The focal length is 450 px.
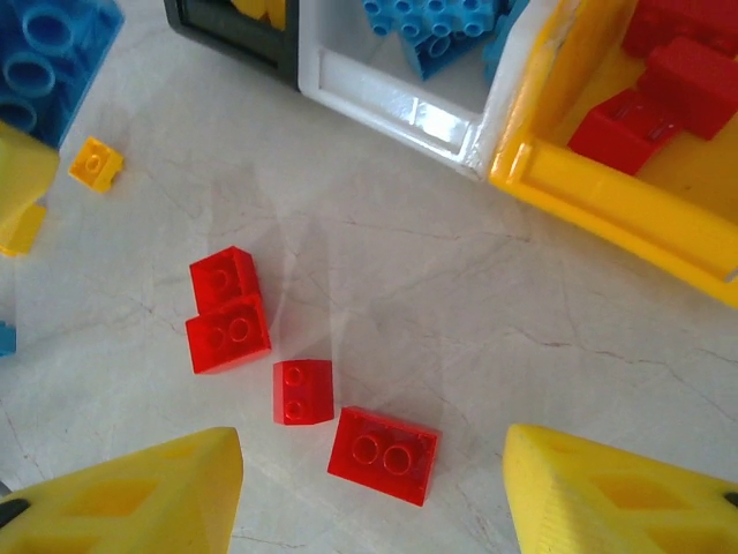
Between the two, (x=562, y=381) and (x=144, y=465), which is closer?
(x=144, y=465)

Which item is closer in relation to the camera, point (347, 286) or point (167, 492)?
point (167, 492)

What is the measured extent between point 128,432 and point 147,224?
0.137 m

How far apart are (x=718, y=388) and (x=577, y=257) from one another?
8.0 cm

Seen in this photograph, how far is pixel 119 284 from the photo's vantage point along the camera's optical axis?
0.309 metres

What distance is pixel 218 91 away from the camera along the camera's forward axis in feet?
1.039

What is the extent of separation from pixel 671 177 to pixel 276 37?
0.714 ft

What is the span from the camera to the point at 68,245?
1.088ft

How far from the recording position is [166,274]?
0.980 feet

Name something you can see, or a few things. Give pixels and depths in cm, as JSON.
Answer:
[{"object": "yellow bin", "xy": [600, 196], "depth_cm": 18.7}, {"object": "white bin", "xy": [392, 110], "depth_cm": 22.7}]

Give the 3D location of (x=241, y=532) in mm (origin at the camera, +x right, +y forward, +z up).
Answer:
(-67, 247, -140)

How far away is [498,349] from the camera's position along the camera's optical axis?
22.5 centimetres

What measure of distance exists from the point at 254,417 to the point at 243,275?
8.1 cm

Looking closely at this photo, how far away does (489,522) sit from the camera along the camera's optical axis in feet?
0.692

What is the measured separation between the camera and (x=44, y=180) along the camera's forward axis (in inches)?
6.02

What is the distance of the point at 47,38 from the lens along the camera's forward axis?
5.00 inches

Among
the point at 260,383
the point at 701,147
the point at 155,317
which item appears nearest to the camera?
the point at 701,147

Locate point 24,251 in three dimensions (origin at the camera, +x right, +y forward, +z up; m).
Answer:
(-0.258, 0.341, 0.021)
